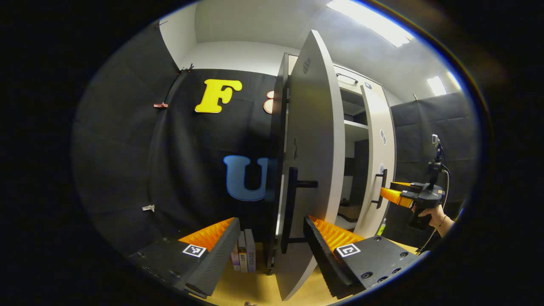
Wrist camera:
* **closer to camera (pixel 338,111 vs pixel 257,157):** pixel 338,111
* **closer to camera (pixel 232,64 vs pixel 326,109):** pixel 326,109
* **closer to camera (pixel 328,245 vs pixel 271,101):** pixel 328,245
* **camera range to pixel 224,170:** 31 inches
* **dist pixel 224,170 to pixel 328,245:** 31 inches
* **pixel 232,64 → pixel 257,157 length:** 36 inches
